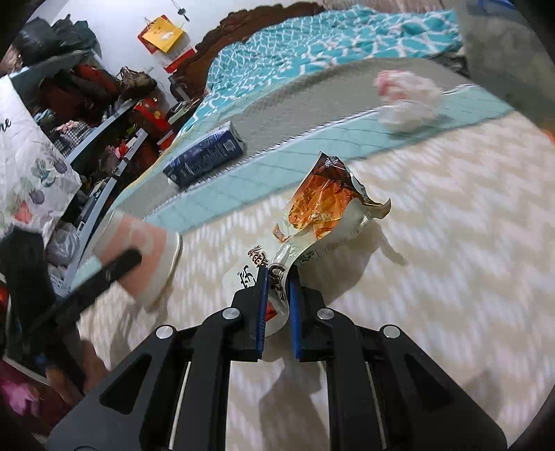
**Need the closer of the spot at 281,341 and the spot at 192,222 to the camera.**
Looks like the spot at 281,341.

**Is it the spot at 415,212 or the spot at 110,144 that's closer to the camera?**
The spot at 415,212, by the look of it.

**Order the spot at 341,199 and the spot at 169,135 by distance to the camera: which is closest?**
the spot at 341,199

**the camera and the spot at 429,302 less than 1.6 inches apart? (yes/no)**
no

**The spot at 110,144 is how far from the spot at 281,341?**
About 79.4 inches apart.

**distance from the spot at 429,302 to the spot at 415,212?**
The distance is about 2.4 inches.

